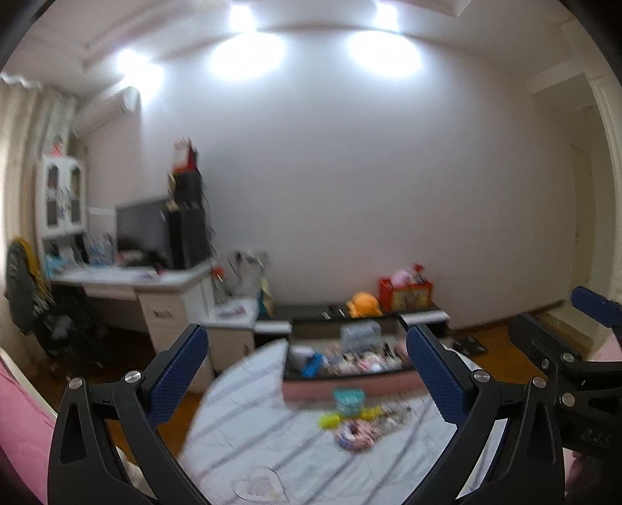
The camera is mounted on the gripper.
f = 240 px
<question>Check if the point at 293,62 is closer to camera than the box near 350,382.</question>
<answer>no</answer>
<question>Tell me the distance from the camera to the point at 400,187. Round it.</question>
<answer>Roughly 1.5 meters from the viewpoint.</answer>
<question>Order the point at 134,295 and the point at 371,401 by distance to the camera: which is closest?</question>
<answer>Looks like the point at 371,401.</answer>
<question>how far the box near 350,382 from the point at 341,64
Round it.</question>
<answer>That's roughly 1.9 meters.</answer>
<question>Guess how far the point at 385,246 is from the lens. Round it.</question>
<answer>The point at 385,246 sits about 1.6 meters away.</answer>
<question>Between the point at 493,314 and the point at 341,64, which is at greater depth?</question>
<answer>The point at 493,314 is the farther one.</answer>
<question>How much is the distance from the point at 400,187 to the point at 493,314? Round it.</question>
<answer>1.5 meters</answer>
